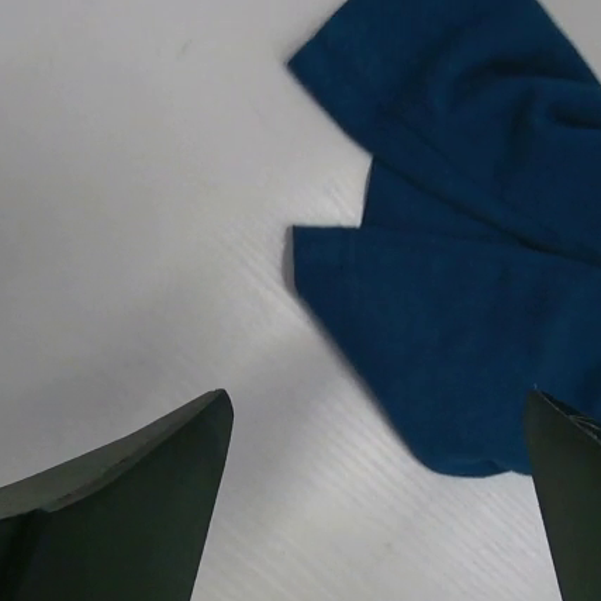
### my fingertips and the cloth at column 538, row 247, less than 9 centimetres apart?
nope

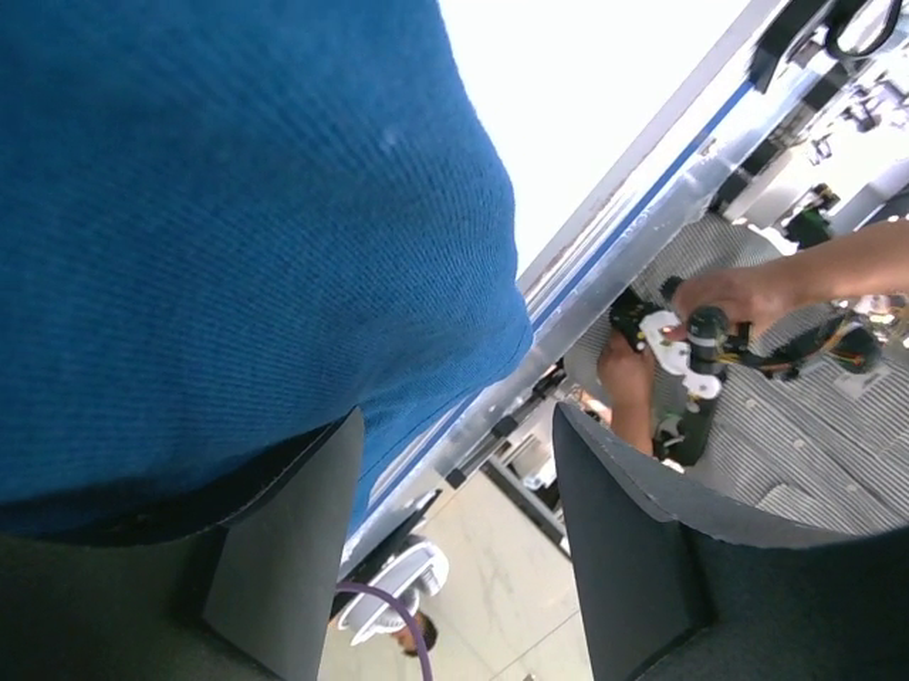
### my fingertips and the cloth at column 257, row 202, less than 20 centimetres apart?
yep

